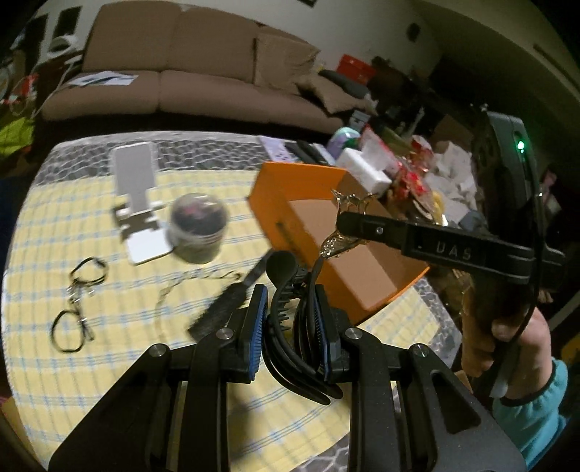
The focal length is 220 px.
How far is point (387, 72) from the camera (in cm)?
183.8
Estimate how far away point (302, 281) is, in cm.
11.9
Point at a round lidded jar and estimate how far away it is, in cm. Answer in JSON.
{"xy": [197, 226], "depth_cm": 26.5}
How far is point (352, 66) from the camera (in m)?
1.72
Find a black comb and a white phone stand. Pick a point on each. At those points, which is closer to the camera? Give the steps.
Black comb: at (232, 297), depth ~ 27.7 cm
White phone stand: at (139, 203), depth ~ 24.4 cm
Compare the depths: 24.4 < 27.7
Closer to the camera: white phone stand
